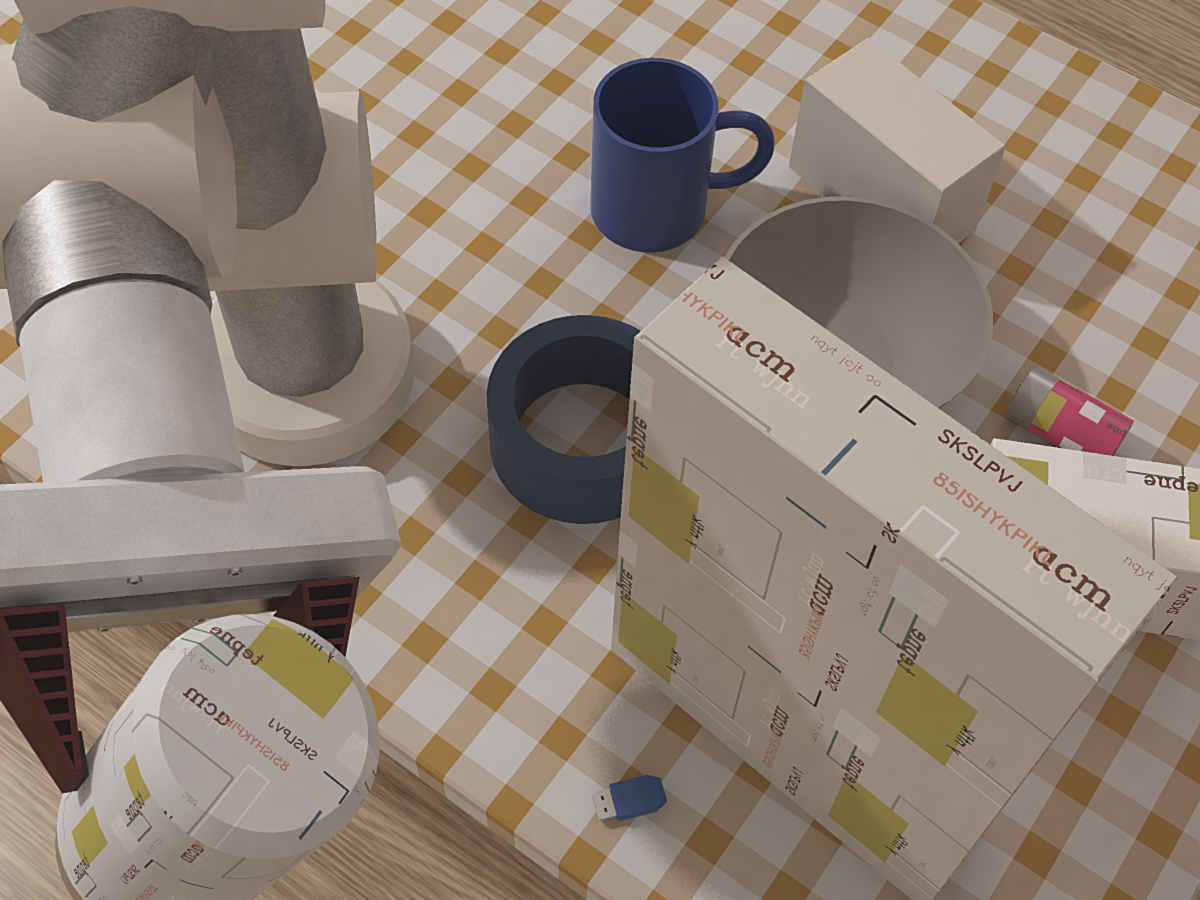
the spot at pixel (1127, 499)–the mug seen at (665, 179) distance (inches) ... 12
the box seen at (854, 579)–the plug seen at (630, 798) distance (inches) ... 9
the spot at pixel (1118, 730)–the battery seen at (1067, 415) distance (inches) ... 7
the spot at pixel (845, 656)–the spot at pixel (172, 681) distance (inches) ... 11
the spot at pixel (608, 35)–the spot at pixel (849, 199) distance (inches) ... 9
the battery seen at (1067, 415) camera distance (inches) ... 34
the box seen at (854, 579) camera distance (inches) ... 23
